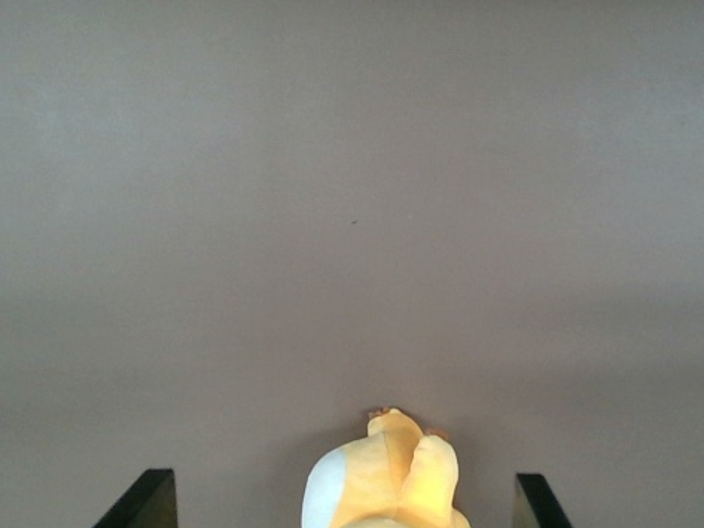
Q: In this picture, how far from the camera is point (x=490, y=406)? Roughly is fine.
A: about 21 in
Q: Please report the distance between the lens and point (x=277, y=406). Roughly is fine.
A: about 22 in
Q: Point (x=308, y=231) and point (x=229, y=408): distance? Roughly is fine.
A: about 7 in
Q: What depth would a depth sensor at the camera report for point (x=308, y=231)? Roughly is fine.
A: about 21 in
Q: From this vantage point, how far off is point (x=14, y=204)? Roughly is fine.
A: about 22 in
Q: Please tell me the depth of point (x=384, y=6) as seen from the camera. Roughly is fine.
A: about 20 in
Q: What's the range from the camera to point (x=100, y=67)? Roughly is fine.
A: about 21 in
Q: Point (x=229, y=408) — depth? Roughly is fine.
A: about 22 in
